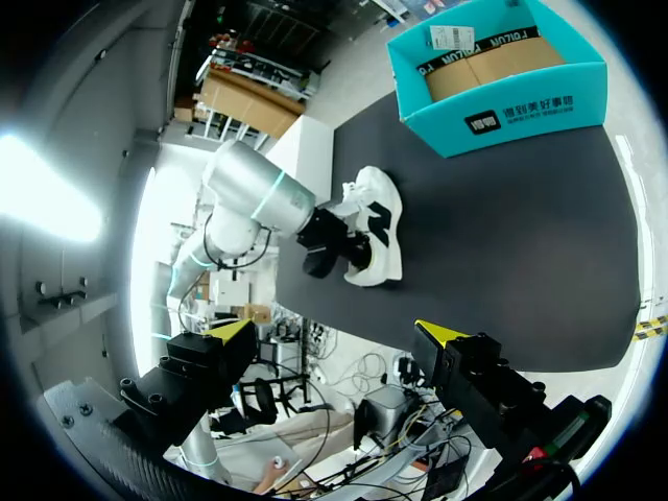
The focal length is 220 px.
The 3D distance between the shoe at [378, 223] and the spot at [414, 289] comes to 6.3 inches.
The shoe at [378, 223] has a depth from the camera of 18.3 inches.
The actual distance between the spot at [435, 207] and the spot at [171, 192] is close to 212.4 inches.
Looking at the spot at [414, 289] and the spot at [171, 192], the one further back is the spot at [171, 192].
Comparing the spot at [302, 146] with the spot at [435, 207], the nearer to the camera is the spot at [435, 207].
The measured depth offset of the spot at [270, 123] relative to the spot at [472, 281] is 116.2 inches.
